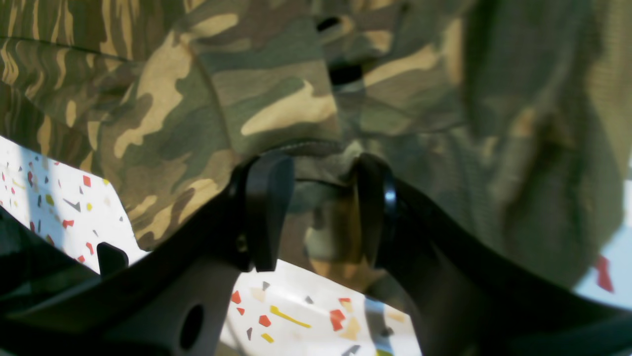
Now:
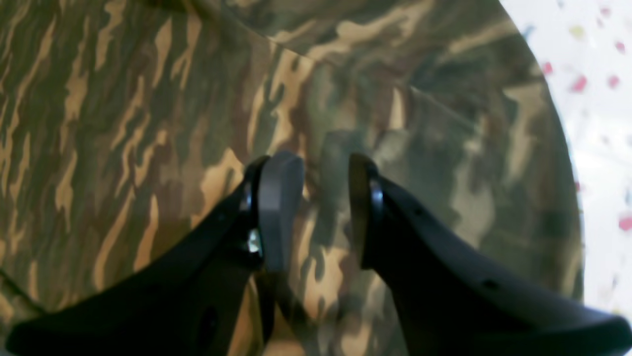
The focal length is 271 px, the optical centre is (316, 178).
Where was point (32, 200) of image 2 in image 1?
out of view
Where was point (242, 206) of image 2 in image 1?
on the gripper
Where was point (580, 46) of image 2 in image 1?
out of view
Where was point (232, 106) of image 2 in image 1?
out of view
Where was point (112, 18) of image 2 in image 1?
out of view
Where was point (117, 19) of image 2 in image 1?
out of view
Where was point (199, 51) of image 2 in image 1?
out of view
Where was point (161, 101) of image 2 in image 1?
out of view
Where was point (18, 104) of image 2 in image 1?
out of view
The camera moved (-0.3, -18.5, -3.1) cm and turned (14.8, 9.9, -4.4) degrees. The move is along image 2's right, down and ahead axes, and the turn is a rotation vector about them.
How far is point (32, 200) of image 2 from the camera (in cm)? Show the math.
Match in image 1: out of view, so can't triangulate
Depth ≈ 22.1 cm
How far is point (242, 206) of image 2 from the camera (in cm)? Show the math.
Match in image 1: it moves with the camera, so can't triangulate
Depth ≈ 8.3 cm
